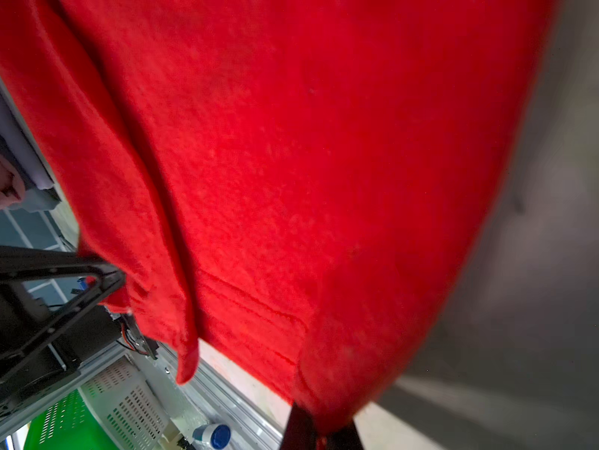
How much is the distance from the surface at column 149, row 53 to the surface at column 18, row 301?
0.154 m.

How far does the camera sit from the surface at column 32, row 200?
0.315 m.

Given 0.06 m, is the surface at column 182, row 338 nearer the camera than that? (yes/no)
No.

The surface at column 144, row 138 is how far from the camera?
0.089 m.

Is the surface at column 202, row 325 at a shallower depth than the surface at column 18, row 301? (yes/no)
Yes.

What's the distance between the surface at column 182, row 338 and the surface at column 32, row 200?
0.324 m.

